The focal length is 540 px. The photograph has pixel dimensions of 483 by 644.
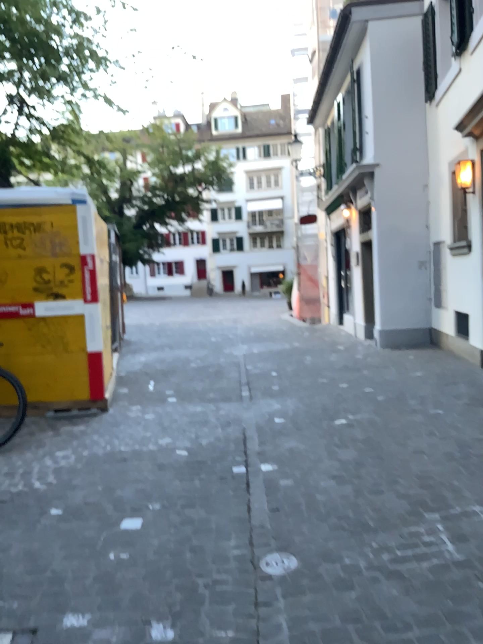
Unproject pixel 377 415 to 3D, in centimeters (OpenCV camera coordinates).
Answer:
(123, 90, 489)

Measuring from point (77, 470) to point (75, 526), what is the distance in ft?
3.32

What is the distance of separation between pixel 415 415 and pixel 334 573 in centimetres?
265

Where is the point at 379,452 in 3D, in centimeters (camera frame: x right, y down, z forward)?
(100, 99, 390)

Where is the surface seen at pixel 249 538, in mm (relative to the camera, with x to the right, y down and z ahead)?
(44, 1153, 2801)

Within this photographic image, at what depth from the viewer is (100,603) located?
7.42ft

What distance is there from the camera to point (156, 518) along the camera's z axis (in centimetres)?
310

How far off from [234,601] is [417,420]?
2826 millimetres

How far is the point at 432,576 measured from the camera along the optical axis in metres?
2.29

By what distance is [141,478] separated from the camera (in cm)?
379

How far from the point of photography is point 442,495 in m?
3.06

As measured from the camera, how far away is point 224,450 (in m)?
4.33

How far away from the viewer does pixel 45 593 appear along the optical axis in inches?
92.7

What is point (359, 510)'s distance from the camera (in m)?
2.98

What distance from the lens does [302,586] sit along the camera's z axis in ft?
7.62
